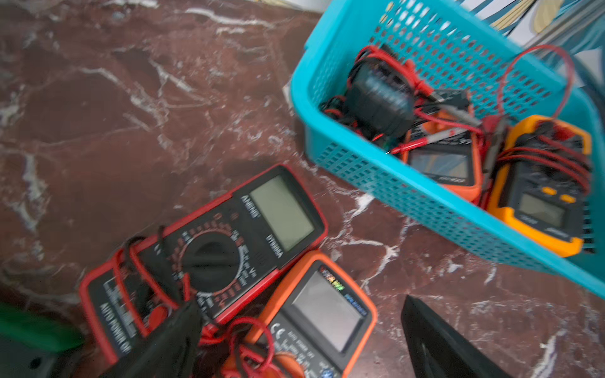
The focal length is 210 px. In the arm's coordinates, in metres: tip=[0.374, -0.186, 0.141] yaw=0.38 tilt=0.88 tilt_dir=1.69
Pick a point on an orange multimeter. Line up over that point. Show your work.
Orange multimeter: pixel (323, 313)
Going straight down, the gripper lands at: (268, 293)
Gap right in the picture: about 0.043 m
Gap up in the picture: about -0.014 m
Picture right, in the arm's axes = (cos(yaw), sin(yaw)) = (cos(0.38), sin(0.38)) = (0.929, 0.371)
Picture up, in the arm's axes = (-sin(yaw), cos(yaw)) = (-0.371, 0.929)
Move = gap right * picture right + gap up * picture up = 0.043 * (0.929, 0.371) + (-0.014) * (-0.371, 0.929) = (0.045, 0.003) m
Goal = tip + move = (0.374, -0.186) + (0.045, 0.003) = (0.419, -0.183) m
Distance to move = sqrt(0.045^2 + 0.003^2) = 0.045 m
Lined up before the move (within 0.02 m)? 0.045 >= 0.02, so no
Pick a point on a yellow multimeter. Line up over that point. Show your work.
Yellow multimeter: pixel (540, 203)
Going straight down, the gripper lands at: (268, 293)
Gap right in the picture: about 0.262 m
Gap up in the picture: about 0.077 m
Picture right, in the arm's axes = (cos(yaw), sin(yaw)) = (cos(0.38), sin(0.38)) = (0.929, 0.371)
Picture up, in the arm's axes = (-sin(yaw), cos(yaw)) = (-0.371, 0.929)
Move = gap right * picture right + gap up * picture up = 0.262 * (0.929, 0.371) + 0.077 * (-0.371, 0.929) = (0.215, 0.169) m
Goal = tip + move = (0.374, -0.186) + (0.215, 0.169) = (0.589, -0.017) m
Distance to move = sqrt(0.215^2 + 0.169^2) = 0.273 m
Lined up before the move (within 0.02 m)? 0.273 >= 0.02, so no
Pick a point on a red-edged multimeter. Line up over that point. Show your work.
Red-edged multimeter: pixel (229, 242)
Going straight down, the gripper lands at: (268, 293)
Gap right in the picture: about -0.036 m
Gap up in the picture: about 0.038 m
Picture right, in the arm's axes = (cos(yaw), sin(yaw)) = (cos(0.38), sin(0.38)) = (0.929, 0.371)
Picture up, in the arm's axes = (-sin(yaw), cos(yaw)) = (-0.371, 0.929)
Move = gap right * picture right + gap up * picture up = -0.036 * (0.929, 0.371) + 0.038 * (-0.371, 0.929) = (-0.048, 0.022) m
Goal = tip + move = (0.374, -0.186) + (-0.048, 0.022) = (0.326, -0.164) m
Distance to move = sqrt((-0.048)^2 + 0.022^2) = 0.053 m
Lined up before the move (within 0.02 m)? 0.053 >= 0.02, so no
